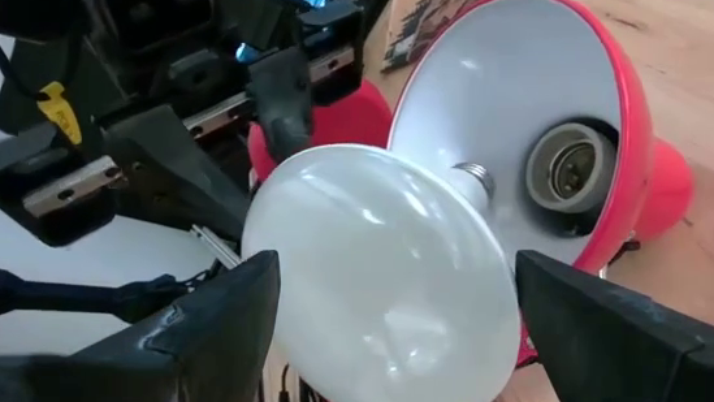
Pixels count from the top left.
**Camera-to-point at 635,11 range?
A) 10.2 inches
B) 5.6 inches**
A

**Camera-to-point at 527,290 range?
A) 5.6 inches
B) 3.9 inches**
B

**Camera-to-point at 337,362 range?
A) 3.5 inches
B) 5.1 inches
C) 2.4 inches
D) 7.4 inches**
B

